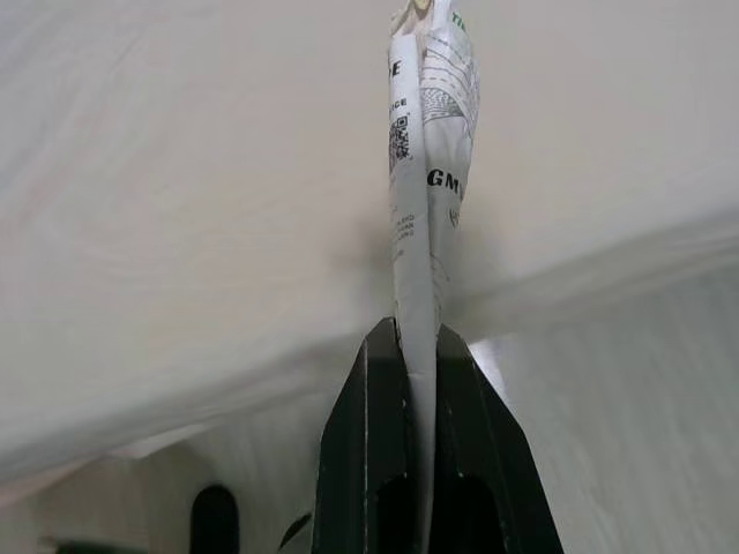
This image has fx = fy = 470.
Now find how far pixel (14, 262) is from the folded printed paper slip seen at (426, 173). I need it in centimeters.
30.0
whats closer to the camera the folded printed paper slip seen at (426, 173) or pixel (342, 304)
folded printed paper slip seen at (426, 173)
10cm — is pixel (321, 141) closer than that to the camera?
nope
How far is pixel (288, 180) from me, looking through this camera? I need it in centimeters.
26.0
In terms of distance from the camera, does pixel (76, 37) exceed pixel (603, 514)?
nope
